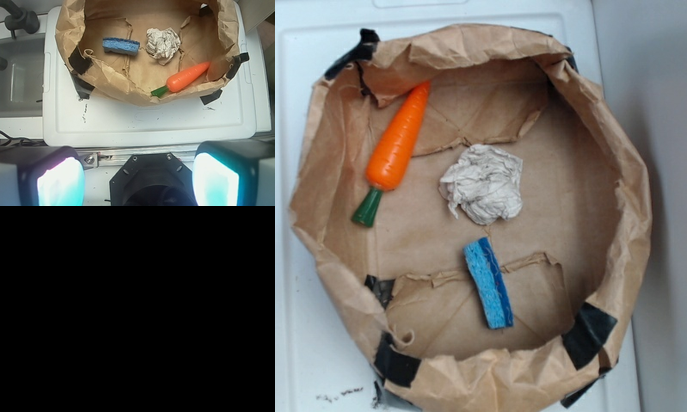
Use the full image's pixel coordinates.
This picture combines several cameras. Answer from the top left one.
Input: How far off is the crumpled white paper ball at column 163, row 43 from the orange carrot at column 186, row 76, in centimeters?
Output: Roughly 7.3cm.
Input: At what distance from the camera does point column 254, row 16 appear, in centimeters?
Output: Roughly 27.3cm.
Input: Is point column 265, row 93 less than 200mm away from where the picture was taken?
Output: Nope.
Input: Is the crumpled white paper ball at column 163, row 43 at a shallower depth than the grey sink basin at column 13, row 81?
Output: Yep.
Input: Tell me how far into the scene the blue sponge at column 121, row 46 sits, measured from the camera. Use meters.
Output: Roughly 0.271m.
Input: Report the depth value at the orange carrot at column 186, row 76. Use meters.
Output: Roughly 0.275m.
